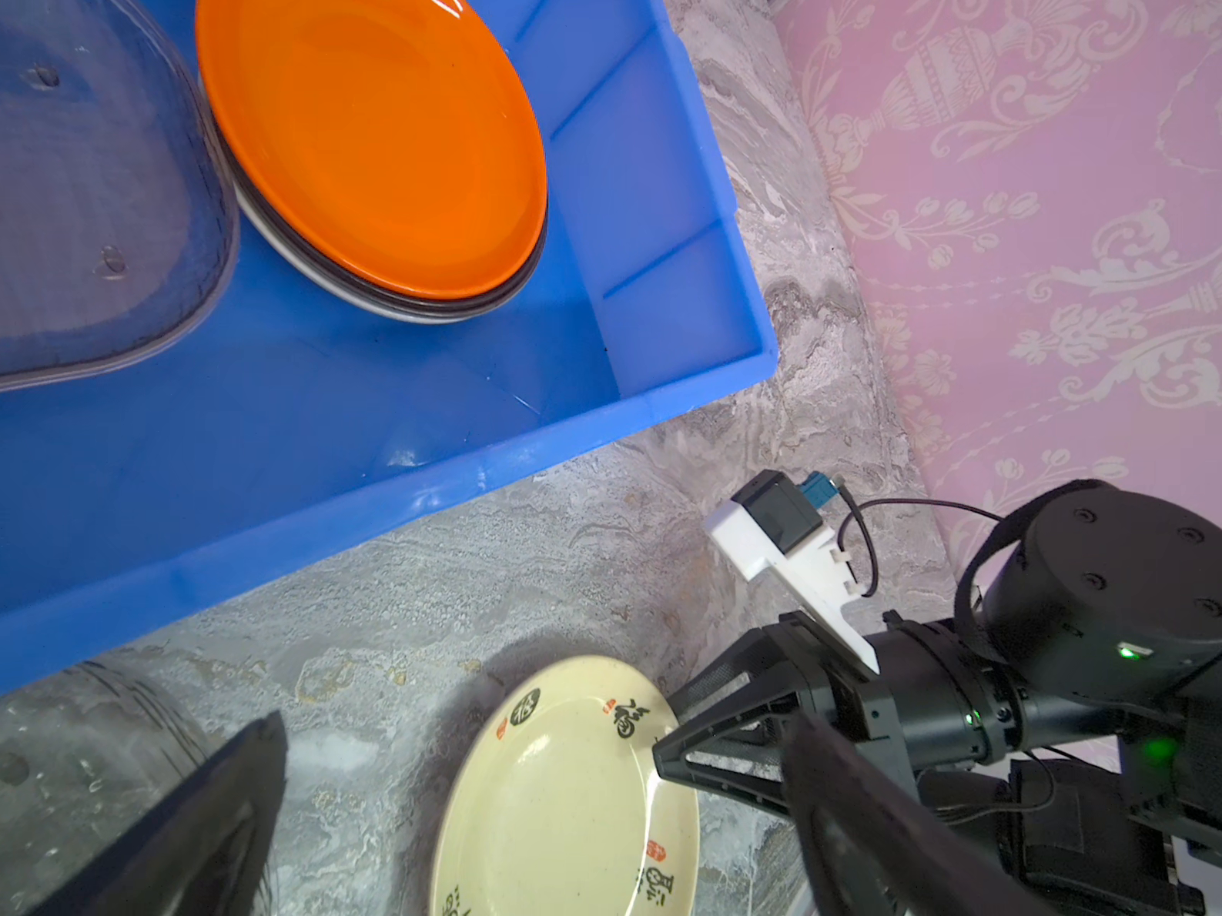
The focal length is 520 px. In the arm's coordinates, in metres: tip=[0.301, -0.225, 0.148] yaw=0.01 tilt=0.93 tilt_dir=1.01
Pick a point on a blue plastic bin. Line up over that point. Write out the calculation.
Blue plastic bin: at (18, 526)
Spot straight below the gripper: (330, 667)
Offset right in the image ≈ -0.096 m
Offset up in the image ≈ 0.044 m
Image right, in the arm's axes = (cos(yaw), sin(yaw)) = (cos(0.01), sin(0.01)) = (1.000, 0.010)
Image up, in the arm's axes = (-sin(yaw), cos(yaw)) = (-0.010, 1.000)
Move = offset right · image right + offset up · image up = -0.096 · (1.000, 0.010) + 0.044 · (-0.010, 1.000) = (-0.096, 0.043) m
Target = tip + move = (0.301, -0.225) + (-0.096, 0.043) = (0.205, -0.182) m
Distance to move = √((-0.096)² + 0.043²) = 0.105 m
Lined up before moving (within 0.02 m)? 0.105 ≥ 0.02, so no
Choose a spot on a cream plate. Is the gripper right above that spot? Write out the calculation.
Cream plate: at (567, 830)
Spot straight below the gripper: (330, 667)
Offset right in the image ≈ 0.116 m
Offset up in the image ≈ -0.075 m
Image right, in the arm's axes = (cos(yaw), sin(yaw)) = (cos(0.01), sin(0.01)) = (1.000, 0.010)
Image up, in the arm's axes = (-sin(yaw), cos(yaw)) = (-0.010, 1.000)
Move = offset right · image right + offset up · image up = 0.116 · (1.000, 0.010) + (-0.075) · (-0.010, 1.000) = (0.117, -0.074) m
Target = tip + move = (0.301, -0.225) + (0.117, -0.074) = (0.418, -0.299) m
Distance to move = √(0.117² + (-0.074)²) = 0.138 m
Lined up (within 0.02 m)? 0.138 ≥ 0.02, so no
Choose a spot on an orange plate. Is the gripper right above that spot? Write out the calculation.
Orange plate: at (373, 112)
Spot straight below the gripper: (330, 667)
Offset right in the image ≈ -0.013 m (measured in the arm's xy plane; from this camera angle, the point appears right of the landing spot)
Offset up in the image ≈ 0.212 m
Image right, in the arm's axes = (cos(yaw), sin(yaw)) = (cos(0.01), sin(0.01)) = (1.000, 0.010)
Image up, in the arm's axes = (-sin(yaw), cos(yaw)) = (-0.010, 1.000)
Move = offset right · image right + offset up · image up = -0.013 · (1.000, 0.010) + 0.212 · (-0.010, 1.000) = (-0.015, 0.212) m
Target = tip + move = (0.301, -0.225) + (-0.015, 0.212) = (0.286, -0.013) m
Distance to move = √((-0.015)² + 0.212²) = 0.213 m
Lined up (within 0.02 m)? 0.213 ≥ 0.02, so no
